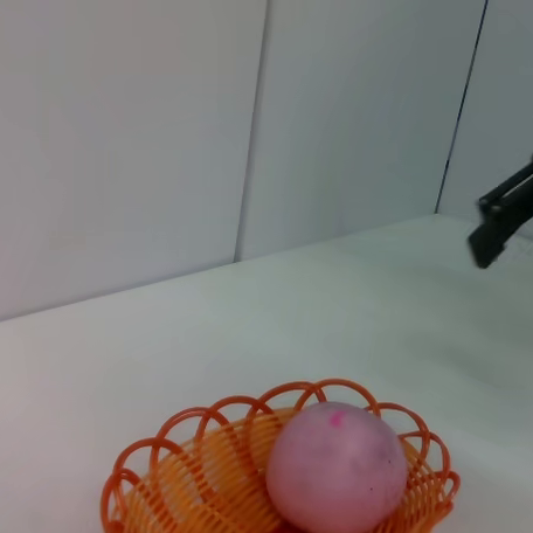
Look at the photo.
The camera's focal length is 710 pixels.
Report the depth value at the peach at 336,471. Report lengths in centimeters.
30.4 cm
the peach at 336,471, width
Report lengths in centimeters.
6.2 cm
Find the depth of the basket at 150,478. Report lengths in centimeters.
30.1 cm
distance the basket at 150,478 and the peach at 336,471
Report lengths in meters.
0.078 m
